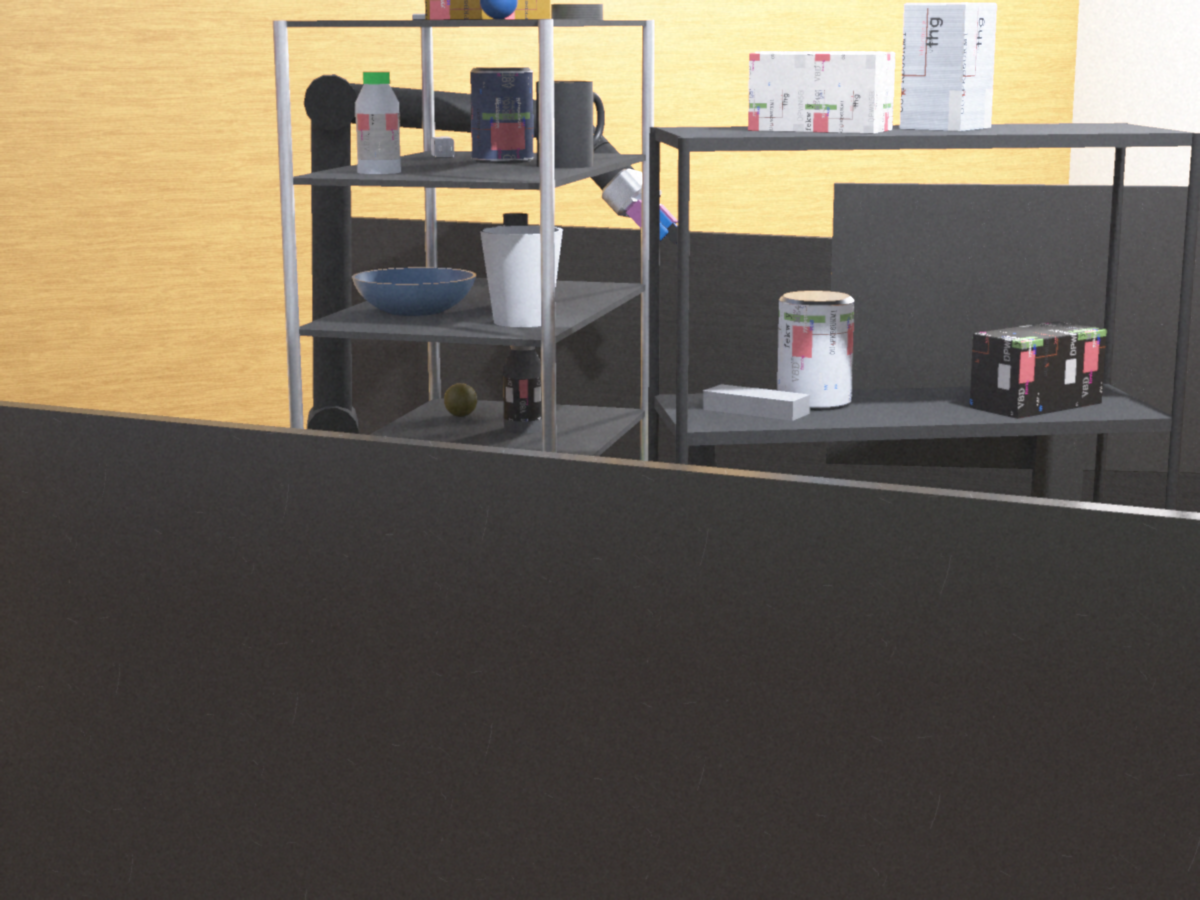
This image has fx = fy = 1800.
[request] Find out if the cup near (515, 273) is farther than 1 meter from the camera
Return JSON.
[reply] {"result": true}
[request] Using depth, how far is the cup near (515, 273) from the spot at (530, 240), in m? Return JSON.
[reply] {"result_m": 0.04}
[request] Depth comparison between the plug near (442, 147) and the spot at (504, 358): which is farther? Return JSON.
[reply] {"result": "spot at (504, 358)"}
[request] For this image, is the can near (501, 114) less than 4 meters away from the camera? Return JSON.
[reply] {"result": true}
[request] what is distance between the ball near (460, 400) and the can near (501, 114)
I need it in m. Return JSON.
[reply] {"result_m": 0.38}
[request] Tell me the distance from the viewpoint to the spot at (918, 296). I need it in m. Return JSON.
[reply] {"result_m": 2.10}
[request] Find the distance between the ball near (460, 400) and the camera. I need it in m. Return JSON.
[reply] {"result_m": 2.27}
